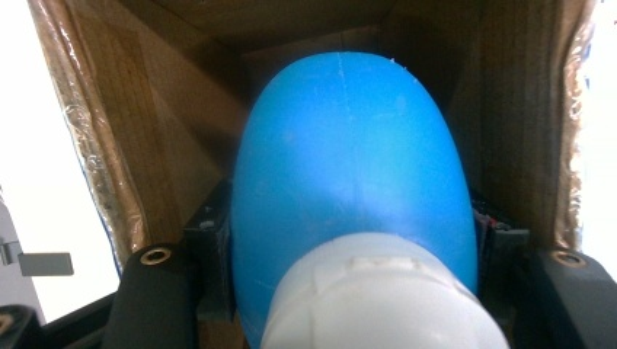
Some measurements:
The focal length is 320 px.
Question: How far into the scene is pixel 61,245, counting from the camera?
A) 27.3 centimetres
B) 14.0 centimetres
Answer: A

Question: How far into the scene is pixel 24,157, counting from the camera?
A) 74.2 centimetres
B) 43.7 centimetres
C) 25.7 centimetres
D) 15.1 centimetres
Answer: C

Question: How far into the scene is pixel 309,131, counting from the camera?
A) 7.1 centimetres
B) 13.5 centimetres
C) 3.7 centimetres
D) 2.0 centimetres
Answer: A

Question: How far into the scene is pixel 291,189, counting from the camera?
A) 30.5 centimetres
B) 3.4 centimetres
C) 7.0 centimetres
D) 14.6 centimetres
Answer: C

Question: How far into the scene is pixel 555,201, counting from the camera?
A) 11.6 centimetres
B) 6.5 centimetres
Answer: B

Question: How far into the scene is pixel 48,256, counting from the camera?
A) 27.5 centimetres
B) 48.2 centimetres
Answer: A

